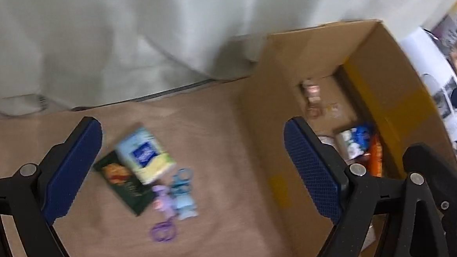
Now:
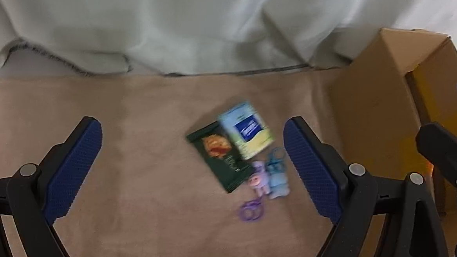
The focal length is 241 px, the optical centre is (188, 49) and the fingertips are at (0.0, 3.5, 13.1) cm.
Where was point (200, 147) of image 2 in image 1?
[104, 176]
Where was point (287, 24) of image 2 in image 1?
[171, 46]
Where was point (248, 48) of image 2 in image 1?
[144, 73]
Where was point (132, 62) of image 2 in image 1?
[46, 100]
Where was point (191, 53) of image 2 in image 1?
[91, 86]
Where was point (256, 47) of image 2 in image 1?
[153, 71]
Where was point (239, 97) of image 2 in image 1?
[139, 123]
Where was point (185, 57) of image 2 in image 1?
[86, 90]
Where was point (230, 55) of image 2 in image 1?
[128, 83]
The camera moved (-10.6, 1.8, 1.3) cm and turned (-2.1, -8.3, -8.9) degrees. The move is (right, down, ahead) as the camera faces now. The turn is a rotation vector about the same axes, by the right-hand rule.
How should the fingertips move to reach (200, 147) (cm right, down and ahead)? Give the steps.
In image 1: (104, 176)
Lens distortion: too large to triangulate
Depth ≈ 27.5 cm
Right of the camera ≈ 1.5 cm
Down from the camera ≈ 12.0 cm
Offset = (right, down, depth) - fingertips = (1.5, 12.0, 27.5) - (0.0, 3.5, 13.1) = (1.5, 8.5, 14.4) cm
Between the fingers? no
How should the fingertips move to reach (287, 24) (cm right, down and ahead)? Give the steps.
In image 1: (171, 46)
Lens distortion: too large to triangulate
Depth ≈ 31.2 cm
Right of the camera ≈ 13.7 cm
Down from the camera ≈ -3.3 cm
Offset = (right, down, depth) - fingertips = (13.7, -3.3, 31.2) - (0.0, 3.5, 13.1) = (13.7, -6.8, 18.1) cm
Between the fingers? no
